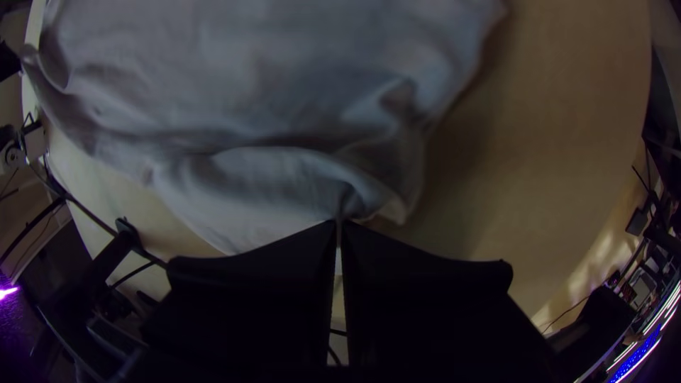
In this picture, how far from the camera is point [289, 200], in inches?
5.5

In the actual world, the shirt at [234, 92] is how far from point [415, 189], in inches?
5.1

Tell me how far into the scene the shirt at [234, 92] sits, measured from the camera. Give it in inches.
5.5

